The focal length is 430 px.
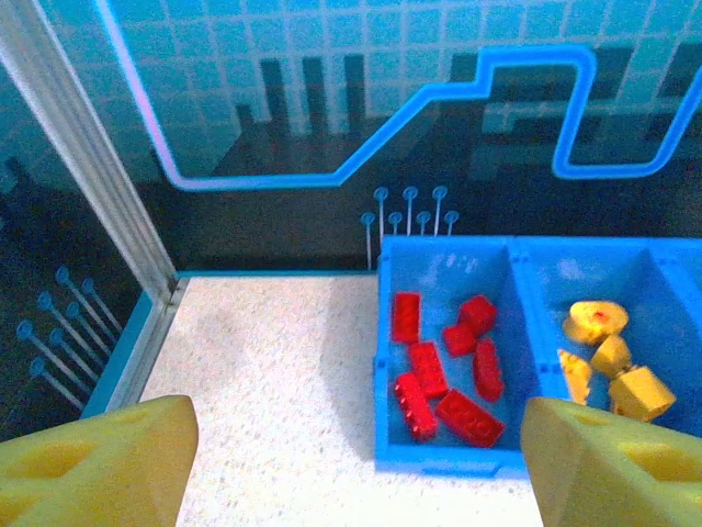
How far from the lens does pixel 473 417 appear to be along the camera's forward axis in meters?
0.43

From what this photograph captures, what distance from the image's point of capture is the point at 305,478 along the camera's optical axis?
426mm

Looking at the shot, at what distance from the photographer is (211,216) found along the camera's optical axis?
0.58 meters

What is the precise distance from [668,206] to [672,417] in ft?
0.86

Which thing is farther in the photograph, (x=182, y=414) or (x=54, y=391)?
(x=54, y=391)

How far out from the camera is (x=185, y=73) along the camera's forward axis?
1.468 feet

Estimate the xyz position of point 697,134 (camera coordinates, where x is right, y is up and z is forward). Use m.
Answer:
(0.382, 0.142, 0.466)

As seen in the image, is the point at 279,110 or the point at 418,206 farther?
the point at 418,206

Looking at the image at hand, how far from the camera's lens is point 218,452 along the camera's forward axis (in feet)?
1.47

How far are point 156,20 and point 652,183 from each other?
22.90 inches

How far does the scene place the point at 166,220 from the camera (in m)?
0.59

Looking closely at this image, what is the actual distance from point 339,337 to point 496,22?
38.3 centimetres

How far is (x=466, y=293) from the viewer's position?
528mm

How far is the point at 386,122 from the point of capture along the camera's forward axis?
0.48 meters

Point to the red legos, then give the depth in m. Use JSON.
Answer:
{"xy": [428, 370], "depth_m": 0.474}

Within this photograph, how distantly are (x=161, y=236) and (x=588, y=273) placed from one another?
565 mm

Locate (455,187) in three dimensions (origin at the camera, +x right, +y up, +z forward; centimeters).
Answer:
(13.0, 9.4, 53.1)
